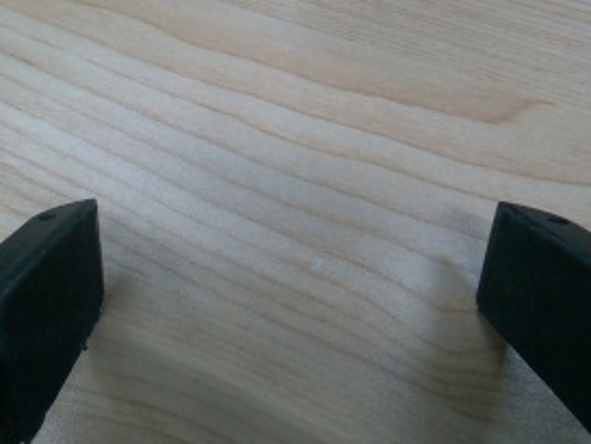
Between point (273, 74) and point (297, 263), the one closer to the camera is point (297, 263).
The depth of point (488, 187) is 12.0 cm.
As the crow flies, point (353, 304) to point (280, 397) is 2.5 cm.
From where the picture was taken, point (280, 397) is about 9.4 cm away.
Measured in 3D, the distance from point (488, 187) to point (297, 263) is 5.1 cm.
